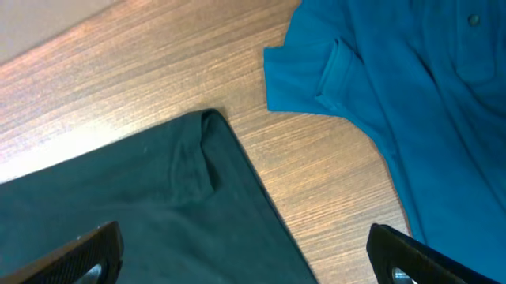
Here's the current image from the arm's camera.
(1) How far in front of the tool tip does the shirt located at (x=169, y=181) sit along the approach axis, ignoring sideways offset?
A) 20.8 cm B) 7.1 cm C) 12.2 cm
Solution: A
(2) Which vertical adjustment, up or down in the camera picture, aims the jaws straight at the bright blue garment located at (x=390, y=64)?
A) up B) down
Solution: A
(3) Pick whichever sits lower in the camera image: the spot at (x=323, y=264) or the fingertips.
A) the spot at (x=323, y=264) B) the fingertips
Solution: A
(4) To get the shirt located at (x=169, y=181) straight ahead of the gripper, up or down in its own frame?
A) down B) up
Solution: A
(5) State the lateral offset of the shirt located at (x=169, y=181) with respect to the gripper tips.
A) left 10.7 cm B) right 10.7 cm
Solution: A
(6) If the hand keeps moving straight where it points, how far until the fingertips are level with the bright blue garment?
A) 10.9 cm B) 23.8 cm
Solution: B
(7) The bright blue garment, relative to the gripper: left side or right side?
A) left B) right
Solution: B
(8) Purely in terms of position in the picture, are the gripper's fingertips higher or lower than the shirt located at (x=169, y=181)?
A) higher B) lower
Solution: B
